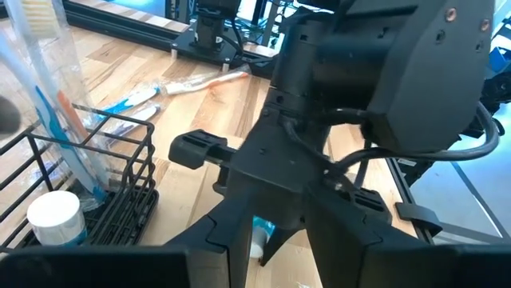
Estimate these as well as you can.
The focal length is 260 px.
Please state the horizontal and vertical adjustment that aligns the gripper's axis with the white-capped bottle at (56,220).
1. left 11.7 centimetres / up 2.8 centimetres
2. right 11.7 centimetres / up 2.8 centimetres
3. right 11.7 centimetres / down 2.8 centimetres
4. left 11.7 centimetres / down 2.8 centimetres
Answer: 4
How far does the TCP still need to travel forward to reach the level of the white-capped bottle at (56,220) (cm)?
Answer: 1.7 centimetres
